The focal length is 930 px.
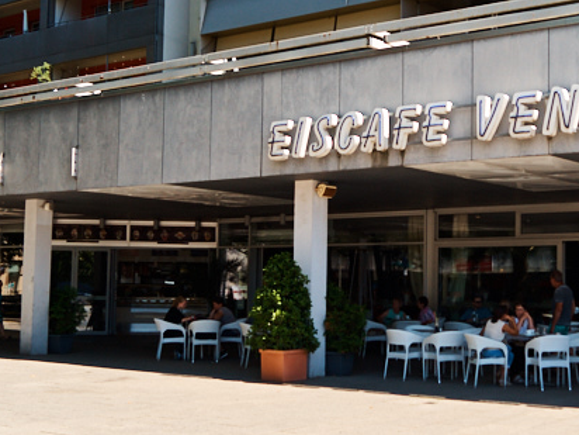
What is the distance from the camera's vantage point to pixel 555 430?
29.7 ft

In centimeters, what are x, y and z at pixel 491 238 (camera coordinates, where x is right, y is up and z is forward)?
(396, -42, 1799)

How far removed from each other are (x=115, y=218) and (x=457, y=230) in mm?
8892

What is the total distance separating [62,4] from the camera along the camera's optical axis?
95.6 ft

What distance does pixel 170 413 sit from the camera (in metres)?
10.8

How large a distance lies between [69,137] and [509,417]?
33.0 ft

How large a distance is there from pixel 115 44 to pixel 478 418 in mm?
19481

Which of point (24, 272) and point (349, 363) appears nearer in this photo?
point (349, 363)

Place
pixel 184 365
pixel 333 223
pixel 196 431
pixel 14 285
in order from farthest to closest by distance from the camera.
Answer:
pixel 14 285, pixel 333 223, pixel 184 365, pixel 196 431

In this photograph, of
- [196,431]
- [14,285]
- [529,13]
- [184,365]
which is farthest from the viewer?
[14,285]

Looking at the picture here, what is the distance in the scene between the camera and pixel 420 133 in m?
12.0

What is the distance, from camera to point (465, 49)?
1164 centimetres

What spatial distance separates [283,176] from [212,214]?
26.4 ft

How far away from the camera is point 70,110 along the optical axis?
17.0 metres

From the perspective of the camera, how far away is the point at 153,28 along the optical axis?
2591 centimetres

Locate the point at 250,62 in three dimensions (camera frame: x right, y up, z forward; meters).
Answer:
(-0.56, 2.33, 14.26)

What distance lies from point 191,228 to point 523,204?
9143 mm

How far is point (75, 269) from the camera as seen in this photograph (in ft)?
77.0

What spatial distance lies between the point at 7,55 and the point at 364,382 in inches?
800

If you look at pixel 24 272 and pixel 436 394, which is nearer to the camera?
pixel 436 394

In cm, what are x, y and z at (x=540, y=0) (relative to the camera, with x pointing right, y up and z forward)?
(302, 262, 1096)

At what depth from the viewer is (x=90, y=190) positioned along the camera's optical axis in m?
16.7

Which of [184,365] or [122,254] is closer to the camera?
[184,365]
